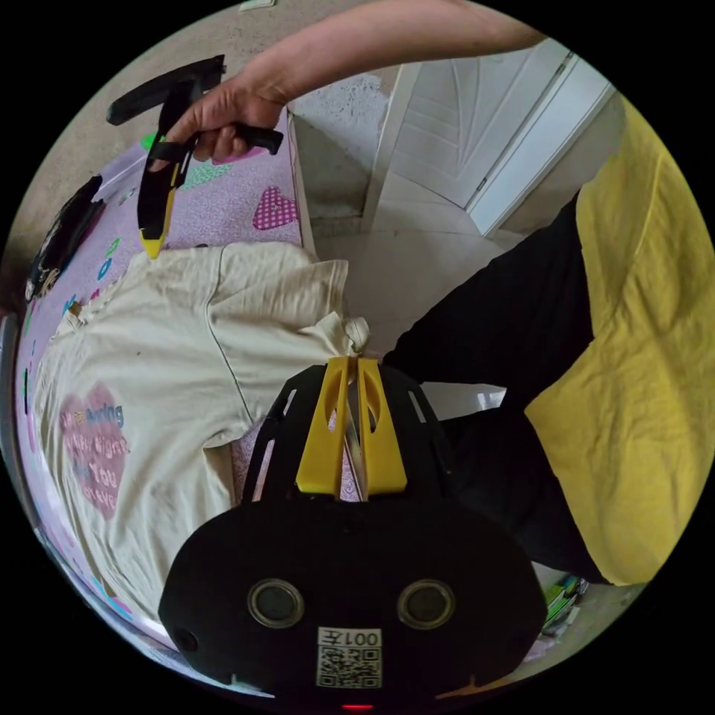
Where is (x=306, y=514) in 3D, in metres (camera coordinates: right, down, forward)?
(-0.014, 0.042, 0.047)

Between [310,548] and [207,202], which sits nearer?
[310,548]

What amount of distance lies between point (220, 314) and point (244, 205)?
6.98 inches

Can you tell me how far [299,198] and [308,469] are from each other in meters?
0.304

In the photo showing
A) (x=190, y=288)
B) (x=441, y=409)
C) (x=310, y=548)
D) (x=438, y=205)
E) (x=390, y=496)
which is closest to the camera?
(x=310, y=548)

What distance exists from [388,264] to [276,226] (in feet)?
3.040

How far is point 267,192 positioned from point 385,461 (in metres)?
0.342

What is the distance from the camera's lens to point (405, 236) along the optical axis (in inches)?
43.06

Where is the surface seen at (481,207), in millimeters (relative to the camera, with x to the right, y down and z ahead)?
(858, -1053, 1098)

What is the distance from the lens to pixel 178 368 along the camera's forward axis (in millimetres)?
161

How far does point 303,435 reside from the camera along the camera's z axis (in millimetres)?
75

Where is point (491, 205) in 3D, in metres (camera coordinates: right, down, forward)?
(0.889, -1.021, 1.014)

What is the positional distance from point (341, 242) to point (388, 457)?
1.180 m

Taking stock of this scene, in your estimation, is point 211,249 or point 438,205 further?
point 438,205

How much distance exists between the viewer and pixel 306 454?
0.069 meters

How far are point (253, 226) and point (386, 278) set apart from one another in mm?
888

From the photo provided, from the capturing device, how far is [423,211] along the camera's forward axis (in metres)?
1.162

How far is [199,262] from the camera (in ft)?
0.616

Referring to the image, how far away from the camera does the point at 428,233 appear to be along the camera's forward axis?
3.676ft

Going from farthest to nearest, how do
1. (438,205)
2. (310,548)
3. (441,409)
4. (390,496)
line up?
1. (438,205)
2. (441,409)
3. (390,496)
4. (310,548)

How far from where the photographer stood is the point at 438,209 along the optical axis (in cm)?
118.3

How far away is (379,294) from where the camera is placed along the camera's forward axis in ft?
3.280

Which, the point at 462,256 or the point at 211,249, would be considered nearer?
the point at 211,249
